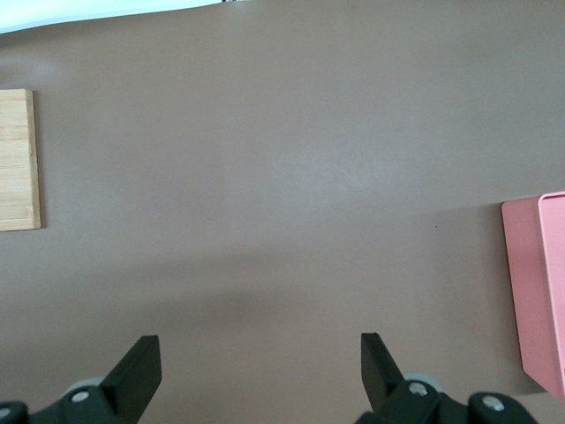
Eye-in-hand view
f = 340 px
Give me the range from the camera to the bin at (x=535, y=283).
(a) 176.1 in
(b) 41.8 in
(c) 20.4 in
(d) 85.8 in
(c) 20.4 in
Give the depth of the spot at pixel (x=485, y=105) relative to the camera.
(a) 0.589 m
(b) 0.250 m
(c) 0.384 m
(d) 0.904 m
(a) 0.589 m
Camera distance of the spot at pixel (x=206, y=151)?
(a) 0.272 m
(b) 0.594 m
(b) 0.594 m
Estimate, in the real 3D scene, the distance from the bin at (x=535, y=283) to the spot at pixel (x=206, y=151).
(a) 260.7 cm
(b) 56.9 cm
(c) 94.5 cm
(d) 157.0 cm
(b) 56.9 cm
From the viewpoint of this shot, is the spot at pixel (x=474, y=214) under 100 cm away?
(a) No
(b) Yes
(b) Yes
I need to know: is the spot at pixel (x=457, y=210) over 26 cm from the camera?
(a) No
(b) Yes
(b) Yes
